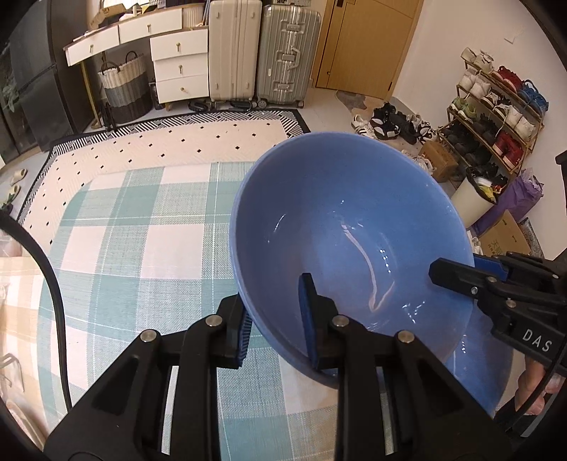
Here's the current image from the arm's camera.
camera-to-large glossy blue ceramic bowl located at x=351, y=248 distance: 218 mm
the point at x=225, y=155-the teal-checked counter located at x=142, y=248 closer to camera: The teal-checked counter located at x=142, y=248
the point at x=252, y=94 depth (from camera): 1876 mm
